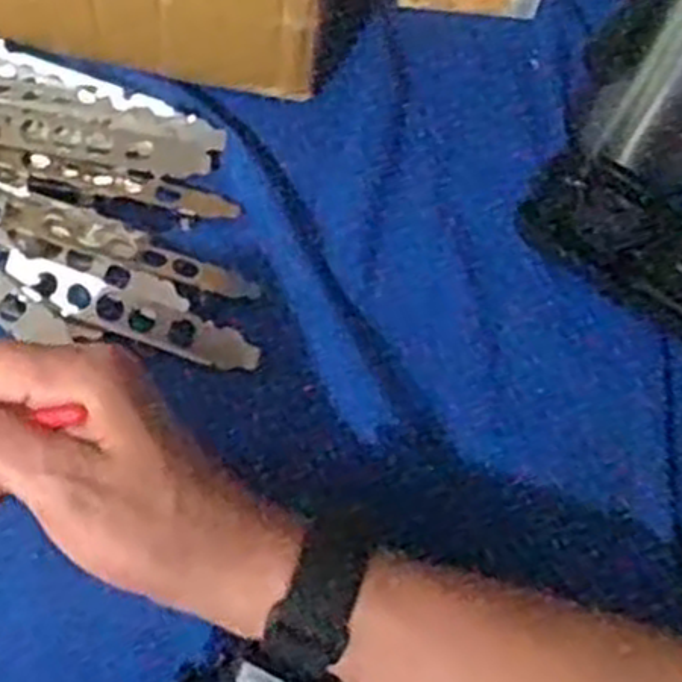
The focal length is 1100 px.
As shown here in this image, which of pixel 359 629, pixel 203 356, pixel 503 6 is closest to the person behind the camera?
pixel 359 629

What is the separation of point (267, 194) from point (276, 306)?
6.0cm

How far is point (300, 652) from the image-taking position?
392mm

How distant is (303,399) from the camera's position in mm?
487

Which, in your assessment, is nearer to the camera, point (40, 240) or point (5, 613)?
point (5, 613)

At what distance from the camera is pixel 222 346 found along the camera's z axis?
19.15 inches

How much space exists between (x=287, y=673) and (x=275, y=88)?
27.6 cm

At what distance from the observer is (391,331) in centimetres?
50.2

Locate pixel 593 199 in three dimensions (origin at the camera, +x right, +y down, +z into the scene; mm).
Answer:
(117, -67, 518)

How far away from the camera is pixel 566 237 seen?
0.516 m

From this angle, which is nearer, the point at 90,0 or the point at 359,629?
the point at 359,629

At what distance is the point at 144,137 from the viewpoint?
0.525 metres

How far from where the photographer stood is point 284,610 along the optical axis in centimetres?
39.1

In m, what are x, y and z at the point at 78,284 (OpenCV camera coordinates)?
(-0.118, -0.025, 0.487)

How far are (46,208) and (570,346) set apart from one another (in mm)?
246

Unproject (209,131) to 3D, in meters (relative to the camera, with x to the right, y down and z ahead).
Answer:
(-0.065, -0.104, 0.533)

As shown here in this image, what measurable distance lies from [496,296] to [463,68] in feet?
0.439

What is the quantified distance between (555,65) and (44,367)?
32.0 centimetres

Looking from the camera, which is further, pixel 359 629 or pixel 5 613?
pixel 5 613

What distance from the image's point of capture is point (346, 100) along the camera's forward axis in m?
0.558

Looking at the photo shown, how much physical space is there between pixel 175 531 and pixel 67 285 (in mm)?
156

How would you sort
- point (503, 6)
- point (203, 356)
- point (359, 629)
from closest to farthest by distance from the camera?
point (359, 629)
point (203, 356)
point (503, 6)

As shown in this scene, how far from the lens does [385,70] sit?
1.861 feet
